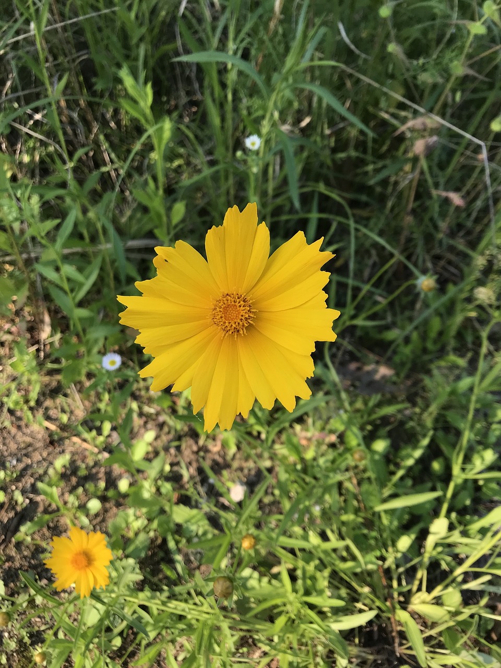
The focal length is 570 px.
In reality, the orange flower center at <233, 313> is 0.010m wide.
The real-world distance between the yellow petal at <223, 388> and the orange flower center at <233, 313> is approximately 0.019m.
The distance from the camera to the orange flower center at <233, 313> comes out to 0.141m.
